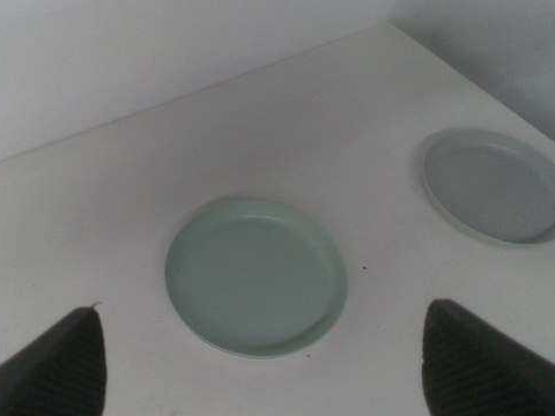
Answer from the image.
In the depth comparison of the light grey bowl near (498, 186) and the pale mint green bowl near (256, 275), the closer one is the pale mint green bowl.
